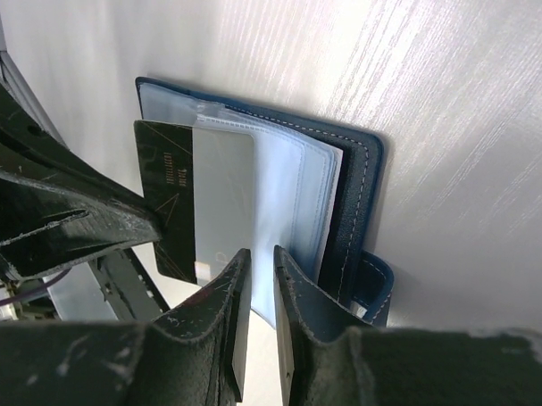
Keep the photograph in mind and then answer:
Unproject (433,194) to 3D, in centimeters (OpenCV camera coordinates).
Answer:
(4.6, -0.2, 9.8)

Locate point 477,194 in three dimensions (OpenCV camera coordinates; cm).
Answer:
(5.3, -0.2, 8.9)

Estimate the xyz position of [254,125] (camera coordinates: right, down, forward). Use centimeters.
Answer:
(-0.6, -2.9, 13.2)

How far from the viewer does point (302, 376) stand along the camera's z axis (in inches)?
2.10

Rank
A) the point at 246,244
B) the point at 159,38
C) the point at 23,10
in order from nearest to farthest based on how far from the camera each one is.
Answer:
the point at 246,244 < the point at 159,38 < the point at 23,10

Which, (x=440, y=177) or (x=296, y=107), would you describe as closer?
(x=440, y=177)

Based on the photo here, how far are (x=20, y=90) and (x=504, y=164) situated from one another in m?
0.617

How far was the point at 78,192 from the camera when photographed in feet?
0.526

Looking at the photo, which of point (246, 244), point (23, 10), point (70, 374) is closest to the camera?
point (70, 374)

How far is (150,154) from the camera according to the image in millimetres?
154

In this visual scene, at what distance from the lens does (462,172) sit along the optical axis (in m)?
0.091

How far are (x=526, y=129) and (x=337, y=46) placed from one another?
58 mm

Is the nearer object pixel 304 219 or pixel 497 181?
pixel 497 181

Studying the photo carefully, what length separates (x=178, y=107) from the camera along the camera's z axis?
0.162 metres

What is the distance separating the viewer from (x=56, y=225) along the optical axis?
170 millimetres

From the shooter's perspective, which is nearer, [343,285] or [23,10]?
[343,285]

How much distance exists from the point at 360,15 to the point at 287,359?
9.5 centimetres

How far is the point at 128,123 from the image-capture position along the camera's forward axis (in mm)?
245

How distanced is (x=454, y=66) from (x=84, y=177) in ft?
0.526

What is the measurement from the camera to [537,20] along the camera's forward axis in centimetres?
7.2

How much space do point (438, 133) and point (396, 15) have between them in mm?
33

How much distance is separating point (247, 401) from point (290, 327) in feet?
0.590

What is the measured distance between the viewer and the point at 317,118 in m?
0.121
